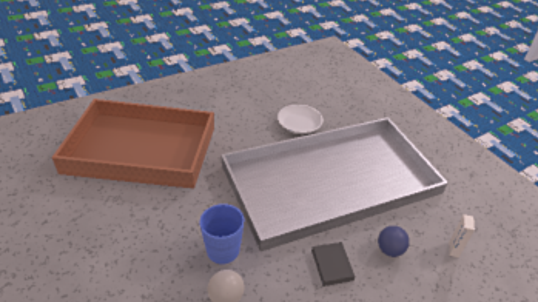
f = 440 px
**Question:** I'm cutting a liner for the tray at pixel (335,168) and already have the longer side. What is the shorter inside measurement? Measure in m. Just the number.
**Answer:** 0.156

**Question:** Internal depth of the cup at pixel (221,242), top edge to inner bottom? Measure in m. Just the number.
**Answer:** 0.054

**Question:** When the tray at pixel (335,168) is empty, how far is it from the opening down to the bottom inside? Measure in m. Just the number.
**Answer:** 0.020

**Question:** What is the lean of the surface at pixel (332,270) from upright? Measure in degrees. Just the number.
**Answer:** 90

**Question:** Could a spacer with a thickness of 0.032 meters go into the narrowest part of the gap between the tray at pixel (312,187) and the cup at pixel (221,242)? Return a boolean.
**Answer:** False

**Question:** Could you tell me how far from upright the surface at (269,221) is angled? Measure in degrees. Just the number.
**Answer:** 90

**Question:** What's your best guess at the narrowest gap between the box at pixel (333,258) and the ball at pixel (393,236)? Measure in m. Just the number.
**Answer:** 0.043

